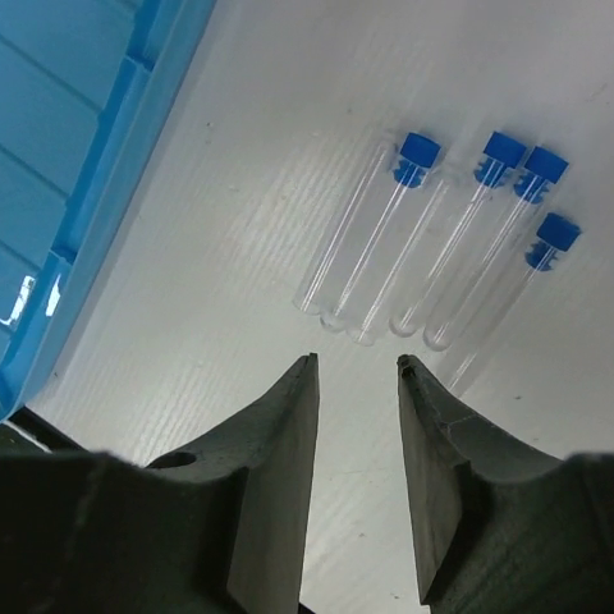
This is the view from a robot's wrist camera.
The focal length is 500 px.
Input: Down or up in the picture: which way must the blue ribbed lid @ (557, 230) go to end up at the blue-capped tube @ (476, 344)?
Output: Down
Input: Would the fingertips end up short of the blue-capped tube if the gripper moved forward exactly 7 cm?
Output: No
Input: Looking at this photo, which direction (right or left) should the gripper shift to line up with the blue ribbed lid?
Output: Right
